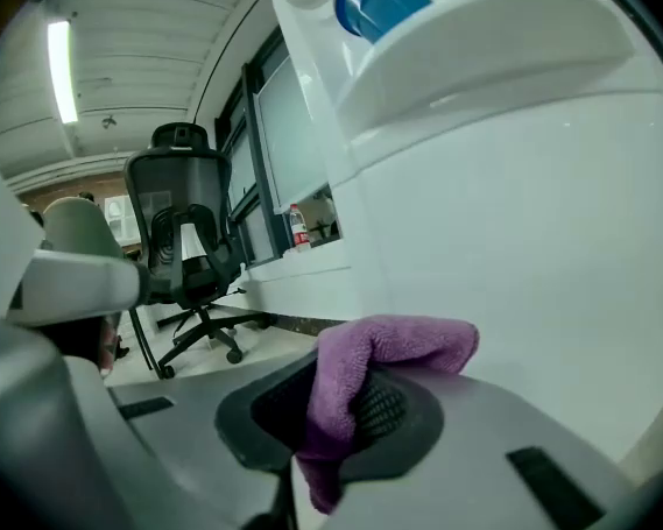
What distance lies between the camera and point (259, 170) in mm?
1202

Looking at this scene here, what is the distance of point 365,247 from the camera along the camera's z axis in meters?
0.117

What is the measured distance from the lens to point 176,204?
62.1 cm

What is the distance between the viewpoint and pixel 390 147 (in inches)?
3.49

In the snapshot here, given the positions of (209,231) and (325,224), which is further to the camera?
(325,224)

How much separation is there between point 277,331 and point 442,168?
103.6cm

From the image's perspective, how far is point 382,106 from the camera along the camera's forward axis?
0.079 meters

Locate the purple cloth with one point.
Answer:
[366,358]

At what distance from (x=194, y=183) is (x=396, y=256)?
954 millimetres

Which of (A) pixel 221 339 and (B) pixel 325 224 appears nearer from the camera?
(A) pixel 221 339

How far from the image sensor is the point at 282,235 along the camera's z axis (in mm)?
1269

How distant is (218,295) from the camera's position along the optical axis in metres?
0.713

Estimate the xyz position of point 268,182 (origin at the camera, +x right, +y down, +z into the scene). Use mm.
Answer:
(-490, -636, 1244)

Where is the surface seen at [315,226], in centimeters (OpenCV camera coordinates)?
(-13.0, -30.4, 137.0)

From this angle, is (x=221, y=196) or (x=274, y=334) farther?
(x=274, y=334)

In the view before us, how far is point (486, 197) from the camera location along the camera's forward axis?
6.4 cm

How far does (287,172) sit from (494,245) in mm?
1315

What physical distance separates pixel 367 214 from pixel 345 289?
0.475m
